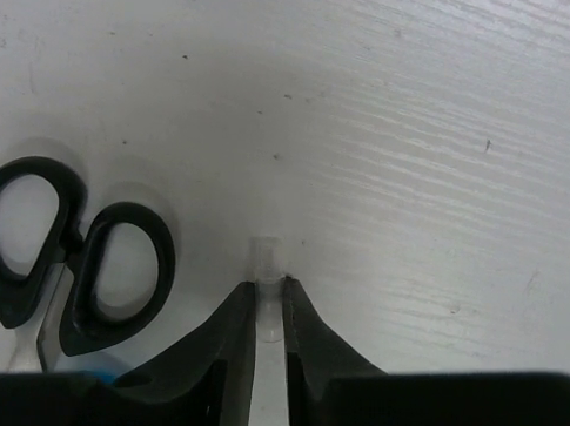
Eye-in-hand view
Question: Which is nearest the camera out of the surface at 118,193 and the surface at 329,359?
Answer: the surface at 329,359

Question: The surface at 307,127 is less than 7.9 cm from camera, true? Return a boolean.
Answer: false

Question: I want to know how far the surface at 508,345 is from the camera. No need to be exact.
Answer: 15 cm

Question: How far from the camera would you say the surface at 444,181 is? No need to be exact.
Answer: 13 cm

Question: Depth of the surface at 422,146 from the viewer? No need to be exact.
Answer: 13 cm

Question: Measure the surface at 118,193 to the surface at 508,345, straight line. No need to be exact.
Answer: 13 cm

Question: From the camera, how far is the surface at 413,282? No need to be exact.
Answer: 15 cm

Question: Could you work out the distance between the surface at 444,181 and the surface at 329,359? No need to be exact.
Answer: 7 cm

